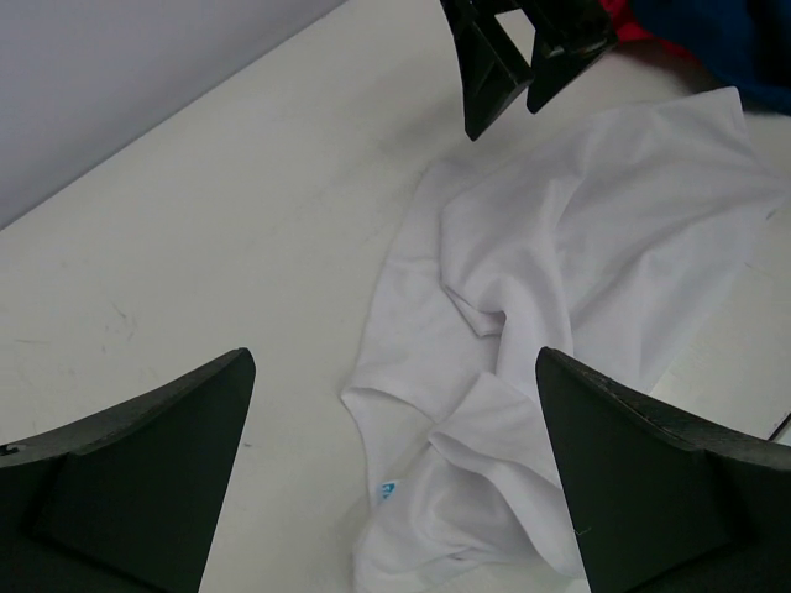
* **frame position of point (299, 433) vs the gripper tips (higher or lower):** lower
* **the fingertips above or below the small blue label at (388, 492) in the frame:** above
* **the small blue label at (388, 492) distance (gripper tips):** 25.8 cm
